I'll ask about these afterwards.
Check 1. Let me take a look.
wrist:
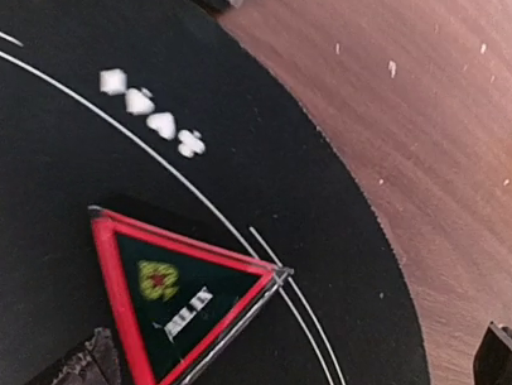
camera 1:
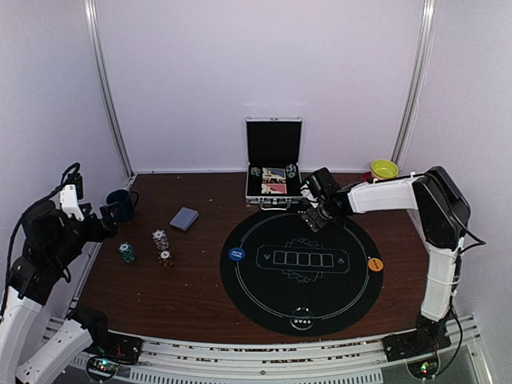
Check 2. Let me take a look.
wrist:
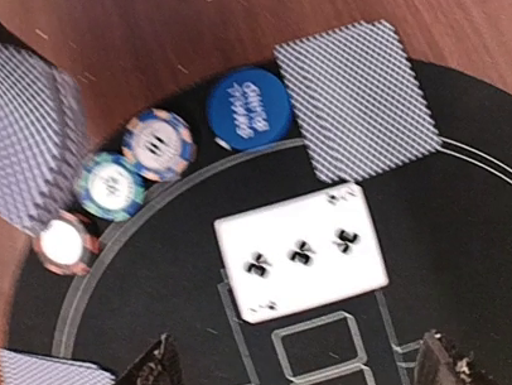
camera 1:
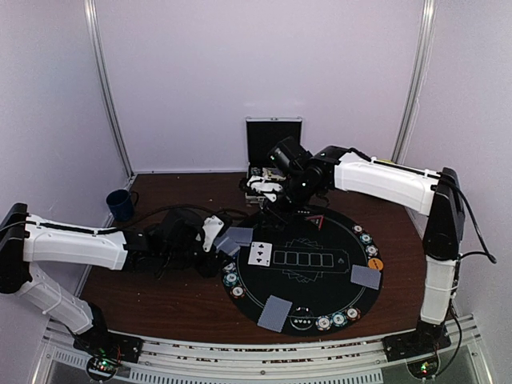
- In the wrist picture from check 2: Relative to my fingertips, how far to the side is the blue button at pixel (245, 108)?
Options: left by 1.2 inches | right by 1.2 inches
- left by 1.2 inches
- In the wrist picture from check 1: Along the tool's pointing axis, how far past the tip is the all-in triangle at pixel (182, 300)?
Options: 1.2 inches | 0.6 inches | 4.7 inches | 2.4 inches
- 1.2 inches
